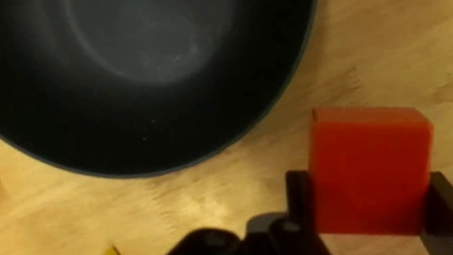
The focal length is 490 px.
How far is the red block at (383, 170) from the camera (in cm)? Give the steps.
Actual span: about 3.7 cm
Edge pixels: (308, 169), (429, 172)
Span in the image = sqrt((429 - 308)^2 + (172 - 169)^2) = 121 px
Distance = focal length * actual span / span in the image = 490 * 3.7 / 121 = 15.0 cm
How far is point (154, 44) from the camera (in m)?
0.263
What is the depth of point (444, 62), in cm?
26.8
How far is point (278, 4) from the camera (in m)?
0.233
